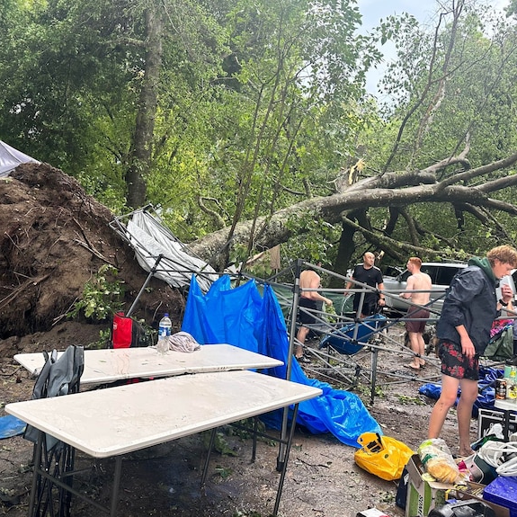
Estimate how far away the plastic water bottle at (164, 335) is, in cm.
460.5
